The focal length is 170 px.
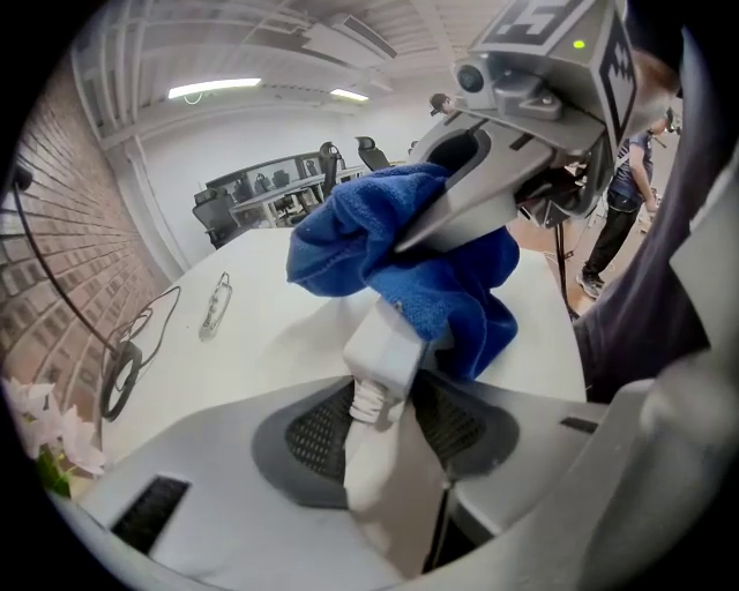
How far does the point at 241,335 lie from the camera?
0.519 feet

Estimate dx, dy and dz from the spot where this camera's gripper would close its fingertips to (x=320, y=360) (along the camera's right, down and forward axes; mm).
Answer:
(-60, 6, 22)

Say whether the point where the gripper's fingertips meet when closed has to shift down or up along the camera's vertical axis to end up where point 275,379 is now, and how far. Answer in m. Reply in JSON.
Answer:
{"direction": "down", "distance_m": 0.021}

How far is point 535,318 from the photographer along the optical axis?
0.433 ft

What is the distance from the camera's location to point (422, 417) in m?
0.083

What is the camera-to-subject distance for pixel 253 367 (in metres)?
0.129

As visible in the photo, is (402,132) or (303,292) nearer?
(303,292)

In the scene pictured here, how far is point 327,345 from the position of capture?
14.2 cm

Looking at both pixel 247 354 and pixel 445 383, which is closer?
pixel 445 383

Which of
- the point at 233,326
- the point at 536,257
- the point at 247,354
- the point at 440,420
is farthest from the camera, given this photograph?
the point at 536,257

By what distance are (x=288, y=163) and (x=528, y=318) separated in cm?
481.7

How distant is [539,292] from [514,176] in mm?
145

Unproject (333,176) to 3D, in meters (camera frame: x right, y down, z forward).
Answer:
(-0.536, -1.192, 1.614)

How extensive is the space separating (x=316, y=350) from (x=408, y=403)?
8.6 cm

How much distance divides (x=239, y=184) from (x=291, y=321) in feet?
14.031

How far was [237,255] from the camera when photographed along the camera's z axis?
345 mm

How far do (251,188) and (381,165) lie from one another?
3009mm

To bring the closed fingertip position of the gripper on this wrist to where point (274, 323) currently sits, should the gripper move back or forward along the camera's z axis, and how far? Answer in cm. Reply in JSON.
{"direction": "forward", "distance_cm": 5.7}

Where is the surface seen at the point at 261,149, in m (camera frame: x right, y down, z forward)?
(-2.561, -2.923, 2.606)

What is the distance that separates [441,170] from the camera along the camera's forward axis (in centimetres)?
10.7

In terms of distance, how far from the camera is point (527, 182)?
7.6 cm

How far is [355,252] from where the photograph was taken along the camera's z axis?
4.45 inches

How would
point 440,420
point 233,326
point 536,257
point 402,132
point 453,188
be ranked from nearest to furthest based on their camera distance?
point 440,420 → point 453,188 → point 233,326 → point 536,257 → point 402,132

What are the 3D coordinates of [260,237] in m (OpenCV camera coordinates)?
(-0.347, -0.145, 0.419)

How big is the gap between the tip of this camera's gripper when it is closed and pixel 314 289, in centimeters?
7.9

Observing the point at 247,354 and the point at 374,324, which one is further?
the point at 247,354

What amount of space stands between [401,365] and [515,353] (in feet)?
0.343
